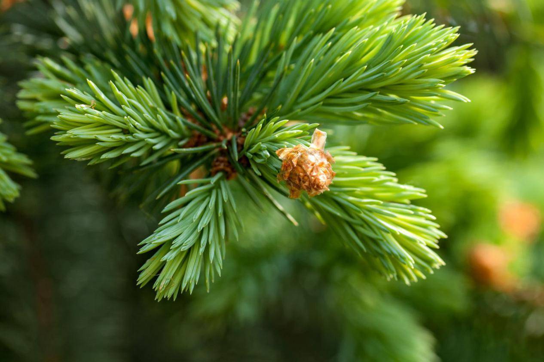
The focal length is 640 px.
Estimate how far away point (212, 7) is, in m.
0.173
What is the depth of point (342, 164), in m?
0.147
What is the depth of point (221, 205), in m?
0.139
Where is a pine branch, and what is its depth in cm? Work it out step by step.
Pixel: (374, 75)
Edges: (277, 93), (474, 53)
Apparent size = √((474 - 277)² + (93 - 53)²) = 201 px
Actual size ≈ 4.4 cm
Depth = focal length · actual size / apparent size = 640 · 4.4 / 201 = 14.0 cm
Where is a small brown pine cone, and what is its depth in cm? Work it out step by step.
Pixel: (307, 167)
Edges: (292, 198), (323, 132)
Apparent size = √((323 - 292)² + (198 - 132)²) = 73 px
Actual size ≈ 1.4 cm
Depth = focal length · actual size / apparent size = 640 · 1.4 / 73 = 12.3 cm
